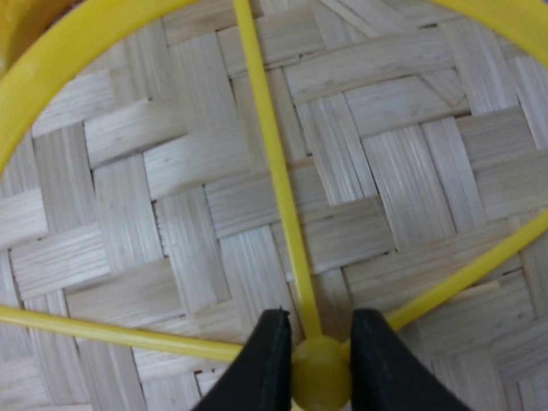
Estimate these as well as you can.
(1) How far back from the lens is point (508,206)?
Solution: Roughly 14.6 centimeters.
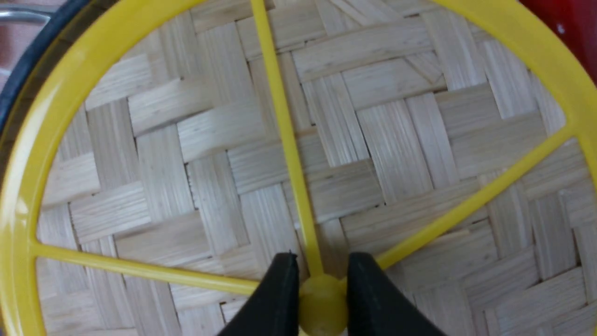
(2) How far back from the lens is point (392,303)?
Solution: Roughly 8.7 centimeters.
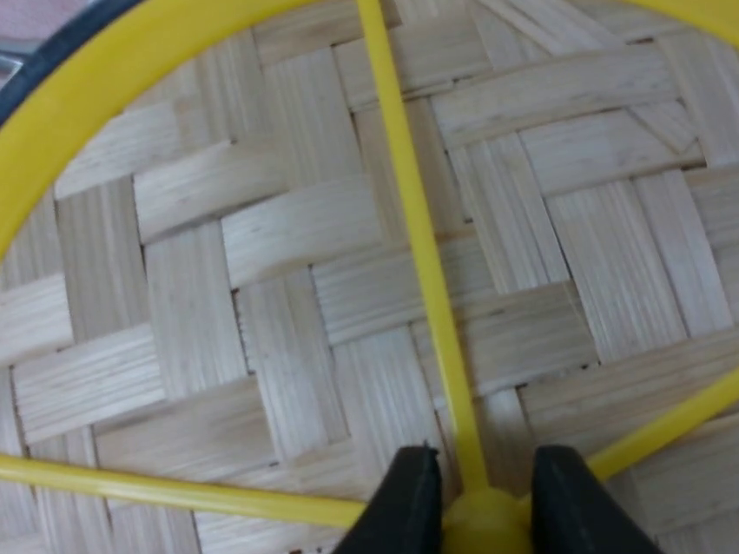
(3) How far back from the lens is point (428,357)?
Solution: Roughly 14.1 centimeters.
